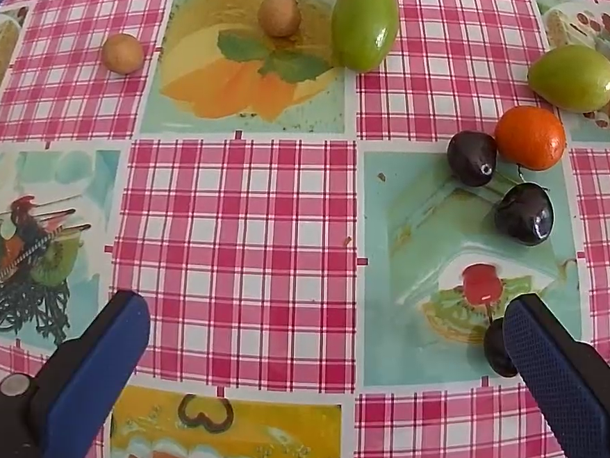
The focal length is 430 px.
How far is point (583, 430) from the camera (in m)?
0.060
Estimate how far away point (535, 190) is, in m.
0.186
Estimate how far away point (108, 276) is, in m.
0.194
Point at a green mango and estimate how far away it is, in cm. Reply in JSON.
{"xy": [363, 19], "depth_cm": 21.2}
